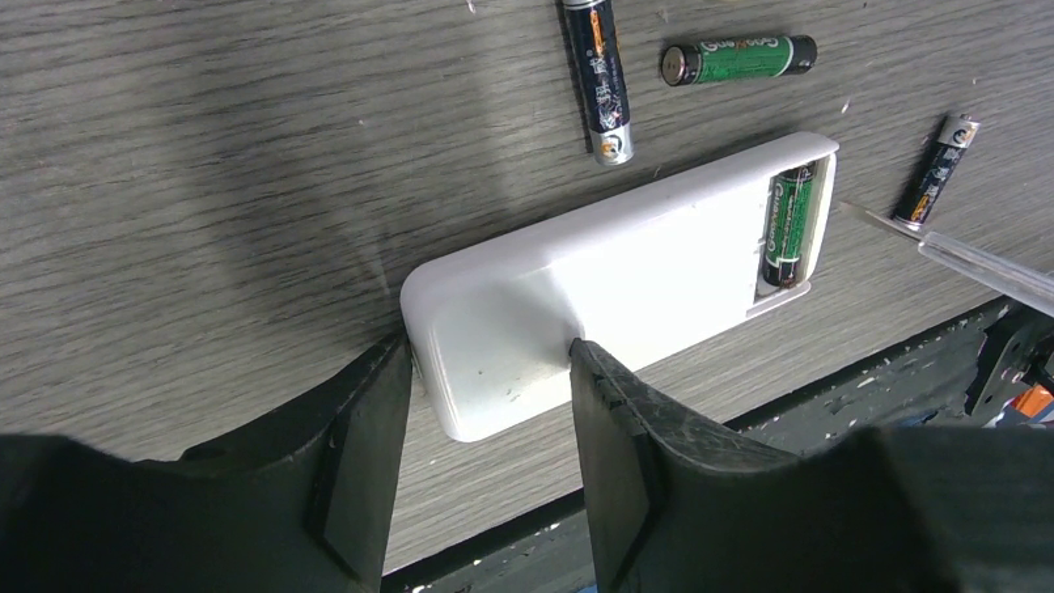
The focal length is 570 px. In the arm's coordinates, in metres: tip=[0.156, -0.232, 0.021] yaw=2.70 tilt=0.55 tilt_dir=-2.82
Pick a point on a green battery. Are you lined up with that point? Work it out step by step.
Green battery: pixel (790, 199)
Spot straight below the gripper: (486, 349)
Offset right in the picture ≈ 0.095 m
Offset up in the picture ≈ 0.030 m
Picture right, in the arm's axes = (cos(yaw), sin(yaw)) = (cos(2.70), sin(2.70)) = (-0.904, 0.427)
Picture up, in the arm's axes = (-sin(yaw), cos(yaw)) = (-0.427, -0.904)
Move = offset right · picture right + offset up · picture up = 0.095 · (-0.904, 0.427) + 0.030 · (-0.427, -0.904) = (-0.099, 0.013) m
Target = tip + move = (0.156, -0.232) + (-0.099, 0.013) = (0.057, -0.219) m
Distance to move = √((-0.099)² + 0.013²) = 0.100 m
Lined up (within 0.02 m)? 0.100 ≥ 0.02, so no
